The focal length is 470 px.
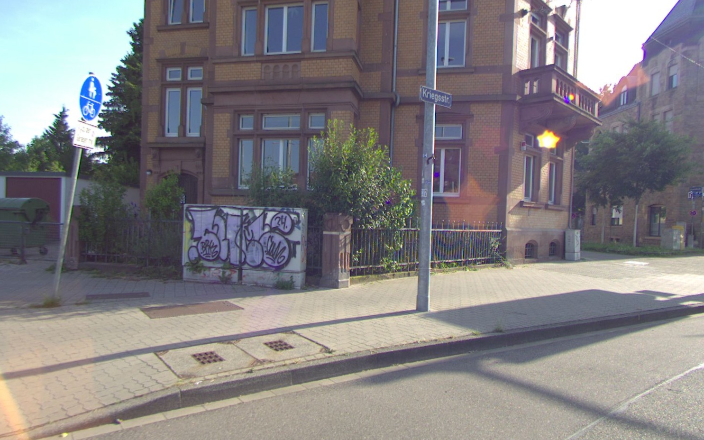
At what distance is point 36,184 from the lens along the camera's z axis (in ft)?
55.0

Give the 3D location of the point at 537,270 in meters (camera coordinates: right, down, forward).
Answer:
(4.79, 1.26, 12.39)

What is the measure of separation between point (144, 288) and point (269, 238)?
87.0 inches

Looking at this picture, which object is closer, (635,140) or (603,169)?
(635,140)

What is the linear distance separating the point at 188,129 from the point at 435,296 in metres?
14.0

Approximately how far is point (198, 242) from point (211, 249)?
0.28 m

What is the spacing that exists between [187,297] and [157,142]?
1040 cm

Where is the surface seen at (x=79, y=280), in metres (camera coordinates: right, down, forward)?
(-4.85, 1.05, 8.16)

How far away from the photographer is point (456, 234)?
45.9 feet

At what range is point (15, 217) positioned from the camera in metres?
11.1

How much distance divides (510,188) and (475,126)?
6.65 feet

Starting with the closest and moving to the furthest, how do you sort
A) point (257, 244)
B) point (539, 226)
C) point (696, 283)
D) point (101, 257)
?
1. point (257, 244)
2. point (101, 257)
3. point (696, 283)
4. point (539, 226)

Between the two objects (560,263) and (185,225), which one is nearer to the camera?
(185,225)

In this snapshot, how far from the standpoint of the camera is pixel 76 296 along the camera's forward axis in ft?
21.7

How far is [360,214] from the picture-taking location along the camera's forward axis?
8.86m

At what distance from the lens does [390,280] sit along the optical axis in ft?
30.4

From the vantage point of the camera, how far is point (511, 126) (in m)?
13.8

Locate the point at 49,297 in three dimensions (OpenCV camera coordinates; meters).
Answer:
(-4.06, 1.00, 6.13)

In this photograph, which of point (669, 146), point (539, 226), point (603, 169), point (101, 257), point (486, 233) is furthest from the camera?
point (603, 169)

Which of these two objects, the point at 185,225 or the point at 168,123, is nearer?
the point at 185,225

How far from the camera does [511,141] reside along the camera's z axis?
45.2ft

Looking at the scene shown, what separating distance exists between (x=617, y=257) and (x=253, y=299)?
50.7 ft

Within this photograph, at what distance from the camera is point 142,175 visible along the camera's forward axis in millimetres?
16145
